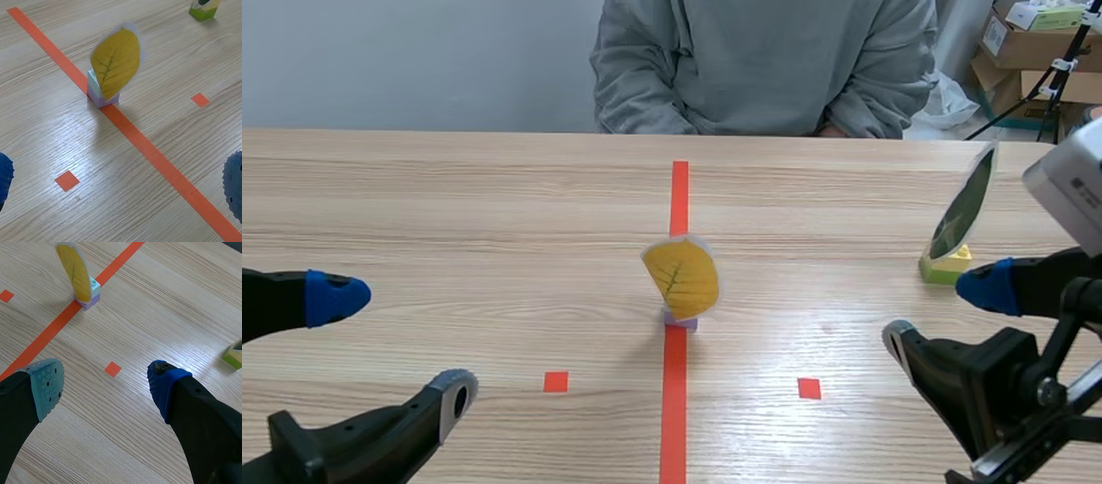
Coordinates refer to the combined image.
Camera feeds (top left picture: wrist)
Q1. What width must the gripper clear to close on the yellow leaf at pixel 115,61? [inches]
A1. Close to 2.6 inches.

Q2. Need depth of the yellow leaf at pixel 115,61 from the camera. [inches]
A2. Its depth is about 12.3 inches.

